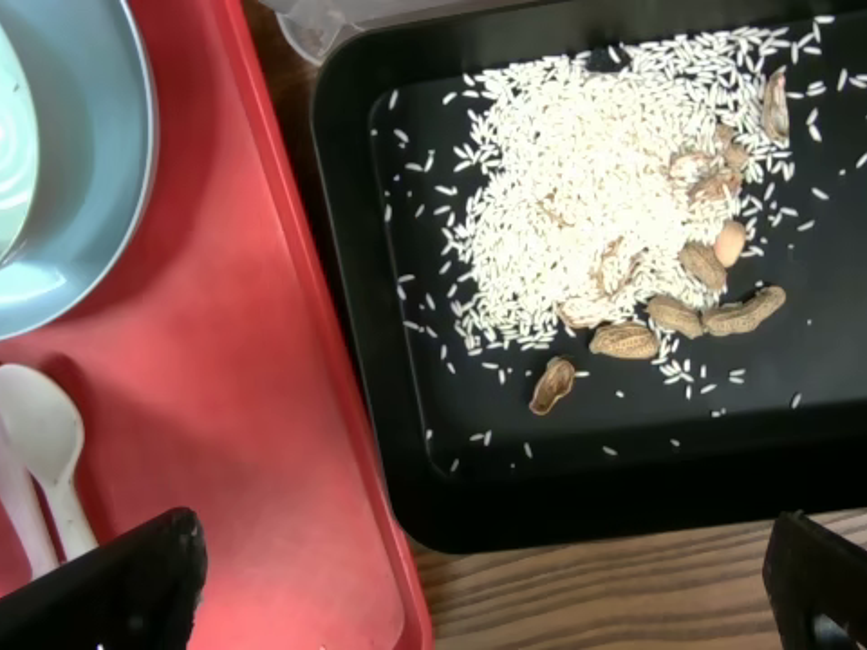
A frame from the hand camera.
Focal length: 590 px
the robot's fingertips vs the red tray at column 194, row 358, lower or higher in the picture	lower
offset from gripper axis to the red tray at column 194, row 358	left: 0.124 m, down: 0.045 m
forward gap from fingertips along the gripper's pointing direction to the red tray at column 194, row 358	0.146 m
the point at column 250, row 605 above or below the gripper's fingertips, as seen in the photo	below
